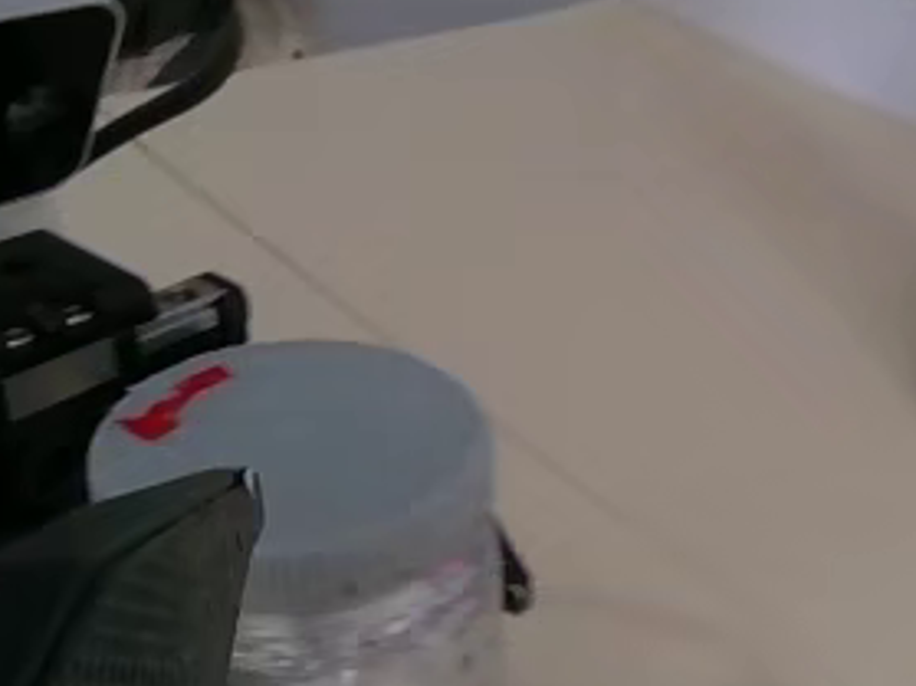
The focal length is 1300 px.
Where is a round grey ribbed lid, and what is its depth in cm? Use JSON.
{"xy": [369, 451], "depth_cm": 17.1}
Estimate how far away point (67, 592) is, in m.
0.074
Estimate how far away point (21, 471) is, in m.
0.185
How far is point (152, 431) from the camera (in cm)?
17.5
